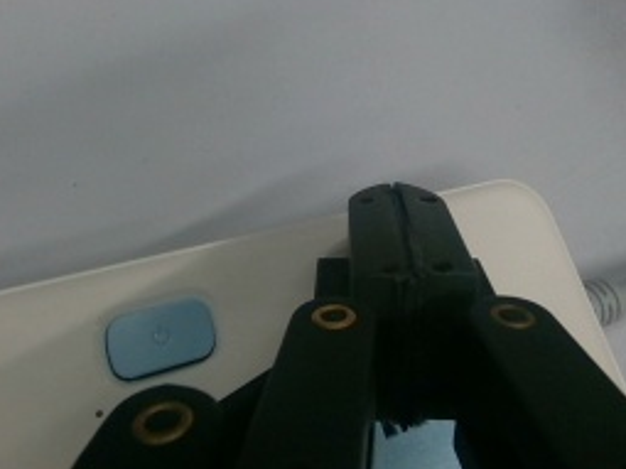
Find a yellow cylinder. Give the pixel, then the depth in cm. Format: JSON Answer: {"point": null, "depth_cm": null}
